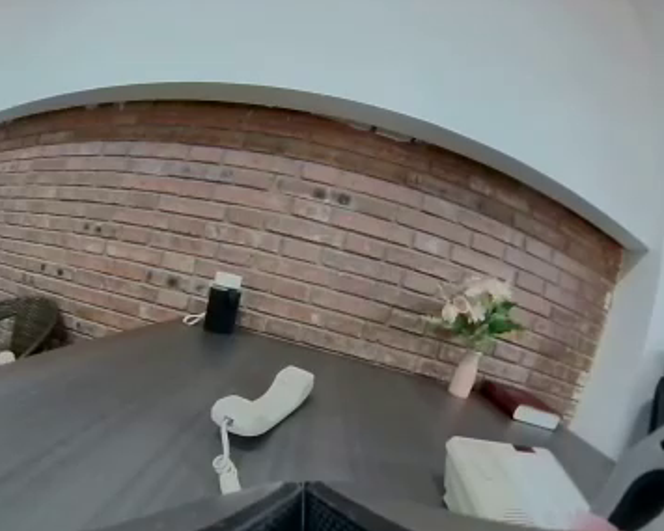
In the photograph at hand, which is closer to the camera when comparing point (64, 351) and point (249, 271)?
point (64, 351)

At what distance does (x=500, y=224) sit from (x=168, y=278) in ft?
3.459

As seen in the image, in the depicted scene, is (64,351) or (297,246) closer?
(64,351)

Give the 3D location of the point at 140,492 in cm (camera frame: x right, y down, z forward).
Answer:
(-14.2, 16.1, 13.3)

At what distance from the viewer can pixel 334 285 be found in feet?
2.693

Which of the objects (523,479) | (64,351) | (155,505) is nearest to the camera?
(155,505)

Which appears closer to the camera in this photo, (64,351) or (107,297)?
(64,351)

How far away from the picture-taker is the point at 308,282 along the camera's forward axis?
0.819 m

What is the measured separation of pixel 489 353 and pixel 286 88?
3.173 feet

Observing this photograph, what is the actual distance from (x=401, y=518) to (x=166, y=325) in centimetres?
70.1

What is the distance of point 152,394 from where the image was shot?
0.283m

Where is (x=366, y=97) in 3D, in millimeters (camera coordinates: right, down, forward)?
(94, -442, 726)

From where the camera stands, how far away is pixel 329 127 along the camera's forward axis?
85.9cm

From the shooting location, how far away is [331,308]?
32.06 inches

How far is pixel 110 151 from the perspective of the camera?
2.755 feet

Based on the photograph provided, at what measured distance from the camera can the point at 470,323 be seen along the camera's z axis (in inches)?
25.91

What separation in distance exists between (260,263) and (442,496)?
0.725 meters

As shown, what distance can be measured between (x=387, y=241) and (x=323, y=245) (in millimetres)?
184

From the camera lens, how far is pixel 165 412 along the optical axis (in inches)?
9.93

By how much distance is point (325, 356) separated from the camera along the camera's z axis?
737mm

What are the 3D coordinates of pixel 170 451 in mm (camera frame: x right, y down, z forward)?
(-148, 165, 192)

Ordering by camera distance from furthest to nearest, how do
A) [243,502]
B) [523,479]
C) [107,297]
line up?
[107,297] > [523,479] > [243,502]

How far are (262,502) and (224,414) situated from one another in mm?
186
